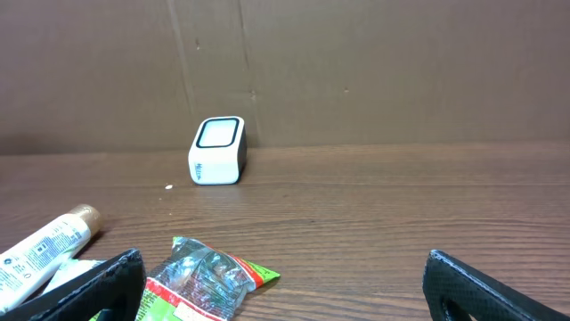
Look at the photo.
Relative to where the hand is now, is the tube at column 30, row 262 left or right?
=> For the tube at column 30, row 262, it's left.
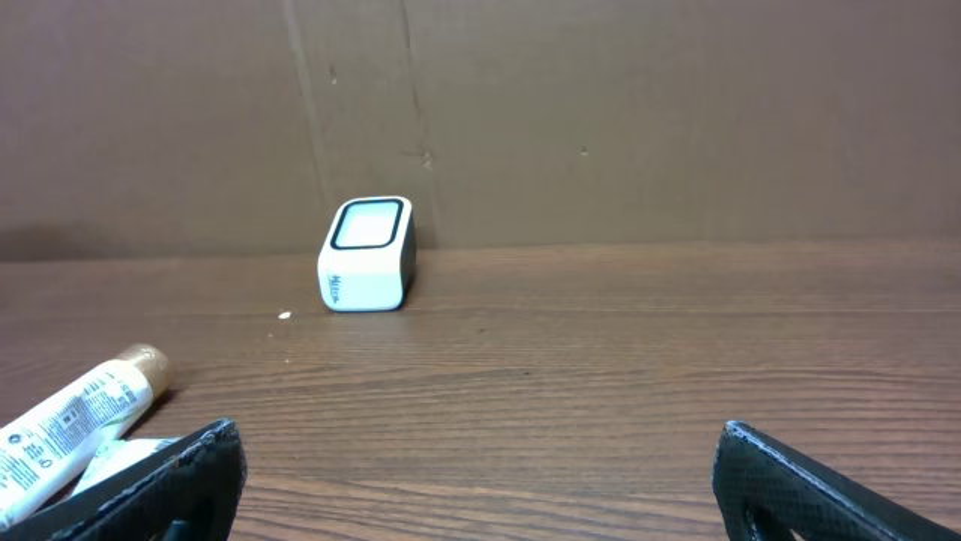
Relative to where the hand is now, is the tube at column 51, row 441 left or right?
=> For the tube at column 51, row 441, it's left.
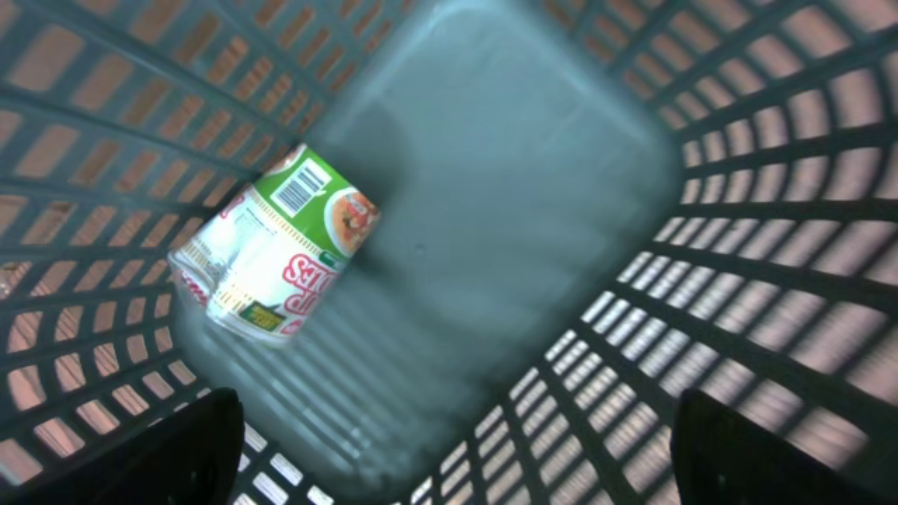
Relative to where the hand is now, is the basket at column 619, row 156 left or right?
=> For the basket at column 619, row 156, it's right.
